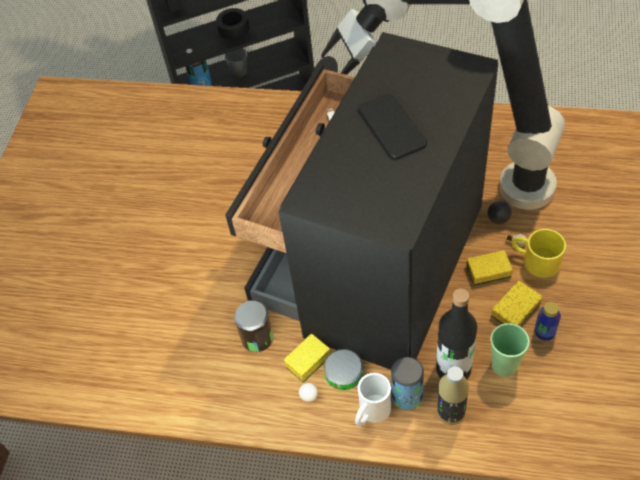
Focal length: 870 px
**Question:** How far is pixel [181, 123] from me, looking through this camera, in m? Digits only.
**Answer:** 2.37

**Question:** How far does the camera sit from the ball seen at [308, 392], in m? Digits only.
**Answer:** 1.84

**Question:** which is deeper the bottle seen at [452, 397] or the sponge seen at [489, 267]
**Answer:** sponge

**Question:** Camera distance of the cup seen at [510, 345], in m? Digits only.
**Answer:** 1.86

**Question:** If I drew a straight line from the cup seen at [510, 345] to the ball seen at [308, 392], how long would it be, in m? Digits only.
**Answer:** 0.44

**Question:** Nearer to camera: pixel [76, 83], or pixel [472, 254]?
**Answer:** pixel [472, 254]

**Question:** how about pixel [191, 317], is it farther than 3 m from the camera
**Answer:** no

